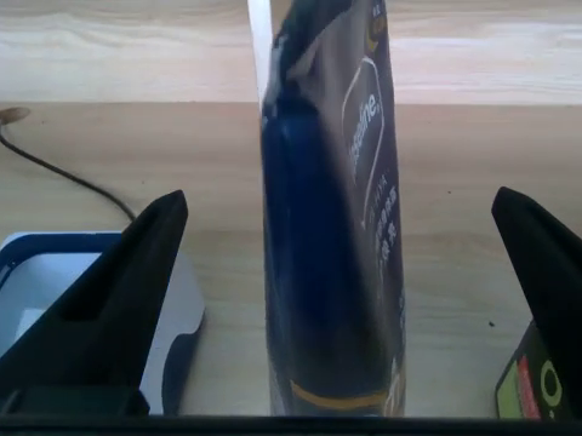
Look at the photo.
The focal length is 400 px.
### What's the camera depth reading for the spot at pixel (578, 107)? Round it. Tell me briefly.
Somewhere near 37 cm.

### From where the camera is, is the spot at pixel (546, 244) the more distant one compared to the spot at pixel (211, 162)?
no

### What is the depth value of the spot at pixel (204, 183)? Round it. Tell me briefly.
Roughly 34 cm.

### Which is closer to the camera if you compare the spot at pixel (481, 380) and the spot at pixel (240, 138)? Tell me briefly.
The spot at pixel (481, 380), it seems.

